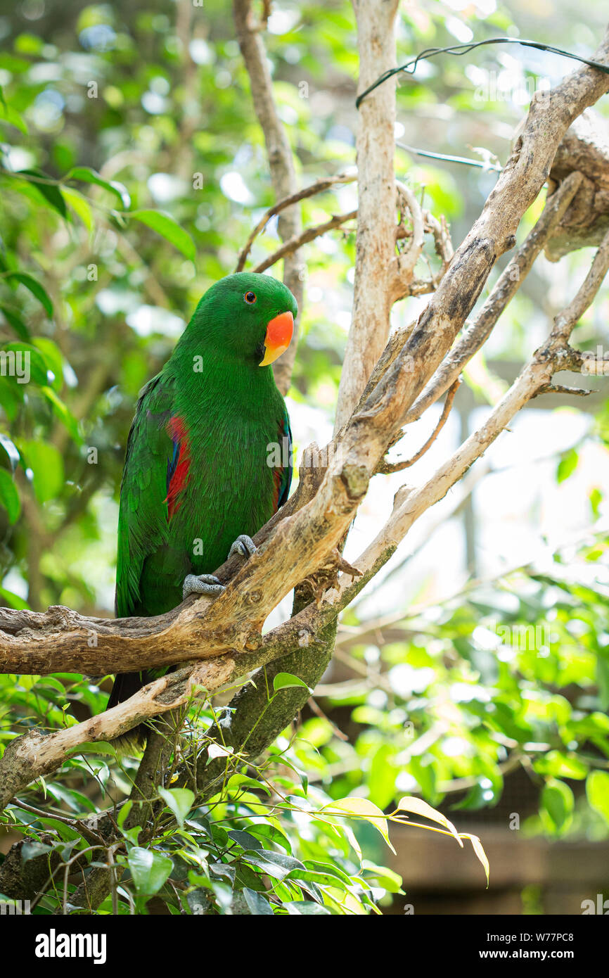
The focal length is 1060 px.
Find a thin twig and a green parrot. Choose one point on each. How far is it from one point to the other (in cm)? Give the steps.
Thin twig: at (288, 203), depth: about 77.5 cm
Green parrot: at (205, 452), depth: about 71.4 cm
Difference in the image plane: about 19.1 cm
Depth difference = 77.5 - 71.4 = 6.1 cm
Distance = sqrt(difference in the image plane^2 + depth difference^2) = sqrt(19.1^2 + 6.1^2) = 20.1 cm
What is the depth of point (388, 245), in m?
0.705
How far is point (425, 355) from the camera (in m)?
0.572
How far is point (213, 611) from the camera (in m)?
0.605
